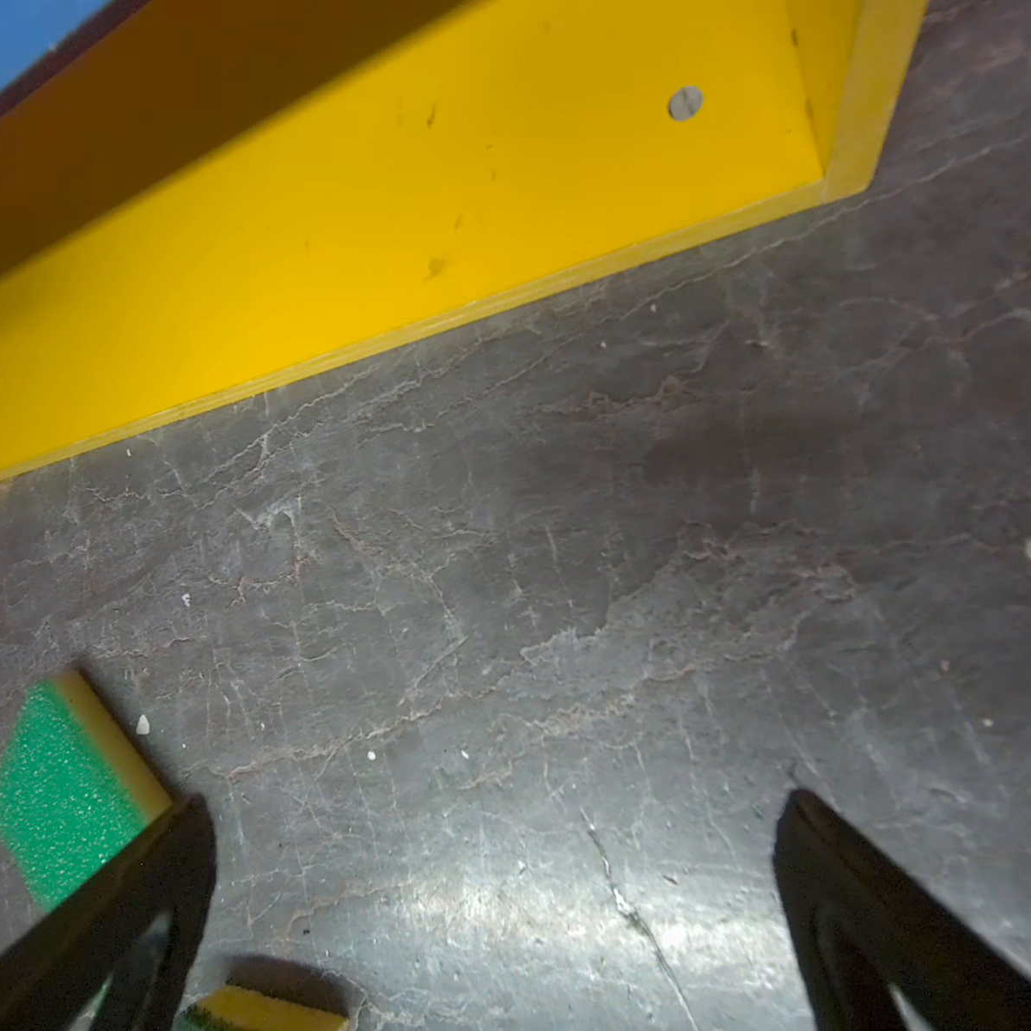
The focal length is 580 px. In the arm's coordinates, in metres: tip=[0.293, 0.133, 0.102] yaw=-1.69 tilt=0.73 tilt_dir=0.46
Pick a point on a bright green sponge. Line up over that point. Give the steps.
Bright green sponge: at (76, 792)
Where the gripper would land: (623, 722)
Offset right in the picture ≈ -0.229 m
Offset up in the picture ≈ -0.045 m
Picture right, in the arm's axes = (cos(yaw), sin(yaw)) = (cos(-1.69), sin(-1.69)) = (-0.119, -0.993)
Picture up, in the arm's axes = (-sin(yaw), cos(yaw)) = (0.993, -0.119)
Move = offset right × picture right + offset up × picture up = -0.229 × (-0.119, -0.993) + (-0.045) × (0.993, -0.119) = (-0.017, 0.233) m
Target = tip + move = (0.293, 0.133) + (-0.017, 0.233) = (0.276, 0.366) m
Length of the move = √((-0.017)² + 0.233²) = 0.234 m
Already lined up (within 0.02 m)? 0.234 ≥ 0.02, so no
